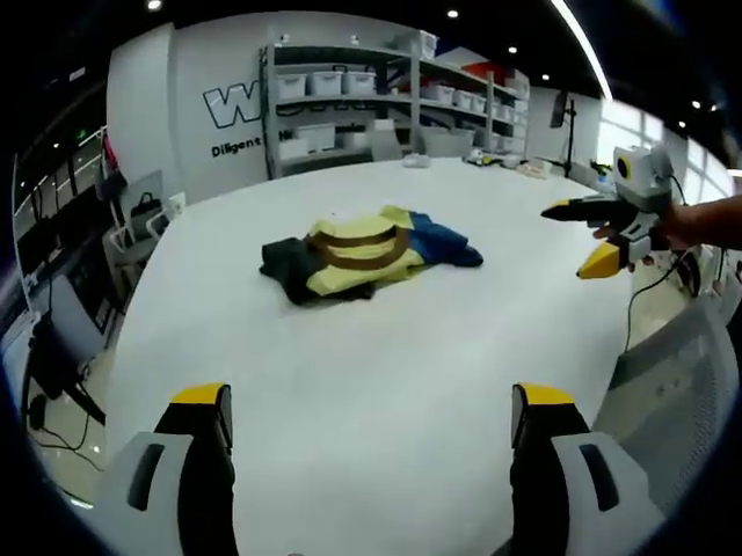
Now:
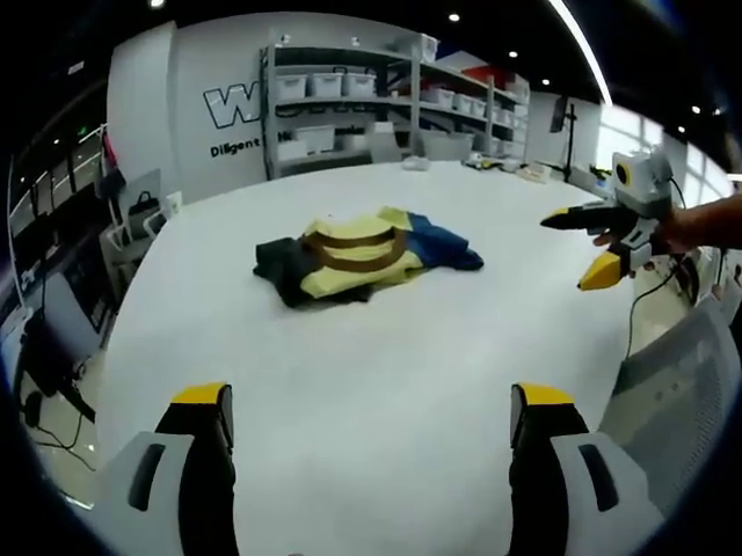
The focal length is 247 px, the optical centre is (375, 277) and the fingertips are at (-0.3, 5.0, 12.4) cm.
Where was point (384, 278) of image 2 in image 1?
[386, 276]
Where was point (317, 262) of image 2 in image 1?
[322, 261]
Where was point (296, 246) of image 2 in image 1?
[301, 245]
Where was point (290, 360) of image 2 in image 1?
[297, 356]
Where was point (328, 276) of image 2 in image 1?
[333, 274]
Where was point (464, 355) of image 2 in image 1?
[464, 349]
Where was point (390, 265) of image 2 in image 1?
[392, 263]
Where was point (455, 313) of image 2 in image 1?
[455, 309]
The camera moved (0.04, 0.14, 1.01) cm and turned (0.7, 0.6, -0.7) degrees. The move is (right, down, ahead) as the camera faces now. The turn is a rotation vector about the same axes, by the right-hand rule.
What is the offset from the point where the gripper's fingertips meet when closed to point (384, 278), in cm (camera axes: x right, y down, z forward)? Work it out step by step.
Match in image 1: (386, 276)
Lens distortion: small
With the camera's turn undone = (386, 276) rotated by (-0.7, -0.6, 0.7) degrees = (383, 279)
Disparity in x = 383 − 384 = -1 px, too small to triangulate
Depth by eye ≈ 32.0 cm
Right of the camera = (x − centre x) × depth / focal length = (384 − 375) × 32.0 / 247 = 1.2 cm
Down from the camera = (y − centre y) × depth / focal length = (278 − 277) × 32.0 / 247 = 0.1 cm
Offset = (right, down, depth) − fingertips = (1.2, 0.1, 32.0) − (-0.3, 5.0, 12.4) = (1.5, -4.9, 19.6) cm
Between the fingers? no
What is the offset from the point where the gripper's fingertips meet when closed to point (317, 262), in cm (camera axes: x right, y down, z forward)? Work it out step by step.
Match in image 1: (322, 261)
Lens distortion: small
With the camera's turn undone = (322, 261) rotated by (-0.7, -0.6, 0.7) degrees = (320, 263)
Disparity in x = 320 − 317 = 3 px, too small to triangulate
Depth by eye ≈ 30.4 cm
Right of the camera ≈ -7.3 cm
Down from the camera ≈ -2.0 cm
Offset = (right, down, depth) − fingertips = (-7.3, -2.0, 30.4) − (-0.3, 5.0, 12.4) = (-7.0, -7.0, 18.0) cm
Between the fingers? no
